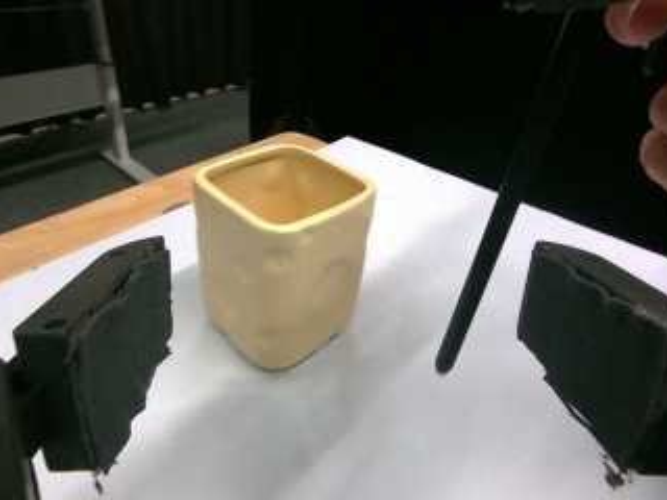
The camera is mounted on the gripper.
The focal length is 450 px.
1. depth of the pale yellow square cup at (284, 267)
approximately 0.226 m
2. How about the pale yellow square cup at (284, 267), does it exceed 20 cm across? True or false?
false
